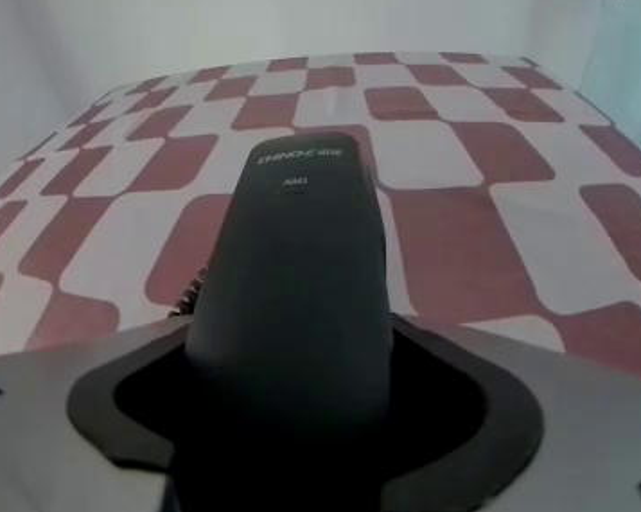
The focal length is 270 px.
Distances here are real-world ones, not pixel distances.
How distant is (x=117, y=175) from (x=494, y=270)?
29.3 centimetres

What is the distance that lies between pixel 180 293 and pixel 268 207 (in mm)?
69

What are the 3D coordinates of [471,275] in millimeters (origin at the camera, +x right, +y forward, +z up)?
(74, 130, -12)

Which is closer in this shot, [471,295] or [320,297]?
[320,297]

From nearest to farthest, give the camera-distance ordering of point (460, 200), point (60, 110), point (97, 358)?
point (97, 358)
point (460, 200)
point (60, 110)

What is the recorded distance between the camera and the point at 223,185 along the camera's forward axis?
0.181 m

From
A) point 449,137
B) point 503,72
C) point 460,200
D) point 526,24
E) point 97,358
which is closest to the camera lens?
point 97,358

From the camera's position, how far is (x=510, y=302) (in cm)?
12.0

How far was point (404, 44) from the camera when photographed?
72.7 centimetres

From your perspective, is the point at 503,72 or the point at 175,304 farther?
the point at 503,72

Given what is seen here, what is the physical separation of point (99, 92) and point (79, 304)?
1.356 m

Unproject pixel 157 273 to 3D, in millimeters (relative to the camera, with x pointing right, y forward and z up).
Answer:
(-91, 141, -14)

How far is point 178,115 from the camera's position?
0.265 metres

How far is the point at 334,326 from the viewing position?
0.097 meters

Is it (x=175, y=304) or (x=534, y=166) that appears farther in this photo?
(x=534, y=166)

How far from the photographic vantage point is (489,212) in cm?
15.0

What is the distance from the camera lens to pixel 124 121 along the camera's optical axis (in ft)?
0.914

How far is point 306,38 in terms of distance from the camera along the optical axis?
2.364 feet

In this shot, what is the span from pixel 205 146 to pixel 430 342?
225mm

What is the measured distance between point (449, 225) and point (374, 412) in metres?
0.106

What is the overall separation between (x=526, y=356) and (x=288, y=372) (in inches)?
3.19

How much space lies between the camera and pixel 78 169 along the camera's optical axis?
217mm

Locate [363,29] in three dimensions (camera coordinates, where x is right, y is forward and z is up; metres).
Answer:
(0.162, 0.692, 0.734)
